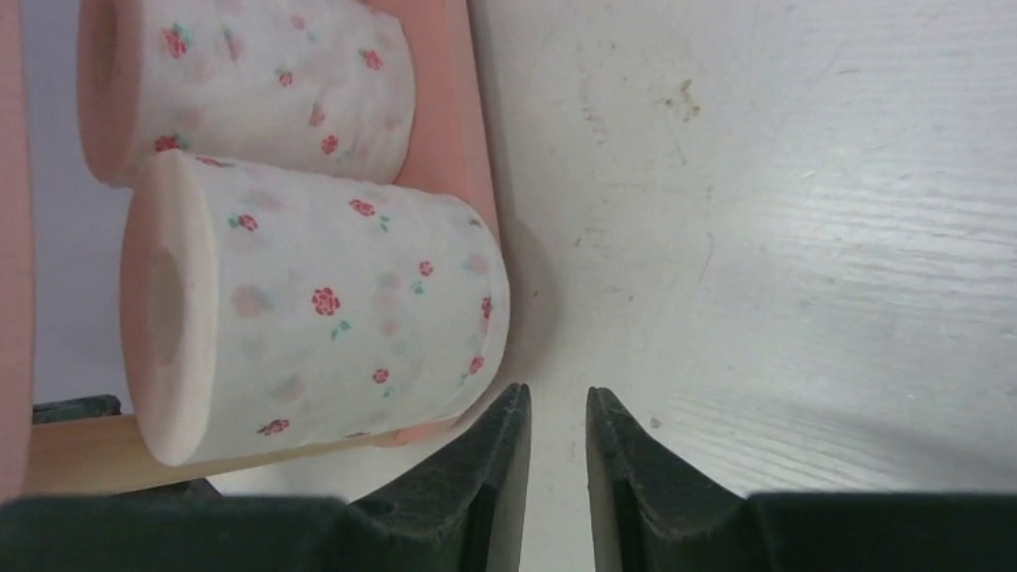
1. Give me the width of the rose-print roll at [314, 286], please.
Somewhere near 97 millimeters.
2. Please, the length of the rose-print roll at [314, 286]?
Best guess, 152 millimeters.
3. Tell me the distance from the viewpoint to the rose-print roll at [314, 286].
The depth is 189 millimeters.
